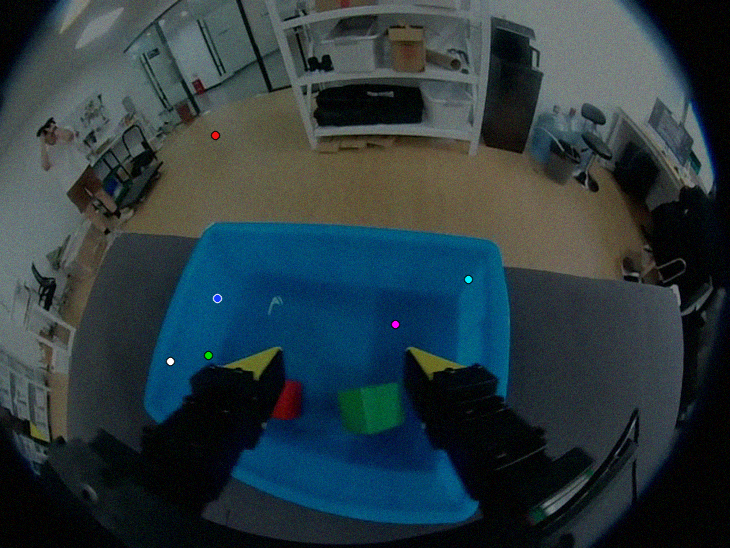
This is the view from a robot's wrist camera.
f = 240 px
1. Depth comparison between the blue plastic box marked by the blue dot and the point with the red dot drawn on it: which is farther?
the point with the red dot drawn on it
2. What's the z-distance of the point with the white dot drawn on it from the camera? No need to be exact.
135mm
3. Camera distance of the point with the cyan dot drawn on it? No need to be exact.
164mm
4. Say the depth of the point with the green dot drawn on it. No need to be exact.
179mm
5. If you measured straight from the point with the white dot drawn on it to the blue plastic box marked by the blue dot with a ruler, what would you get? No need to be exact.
75mm
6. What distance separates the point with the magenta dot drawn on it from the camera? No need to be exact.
189mm
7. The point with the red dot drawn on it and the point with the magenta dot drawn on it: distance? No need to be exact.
2896mm
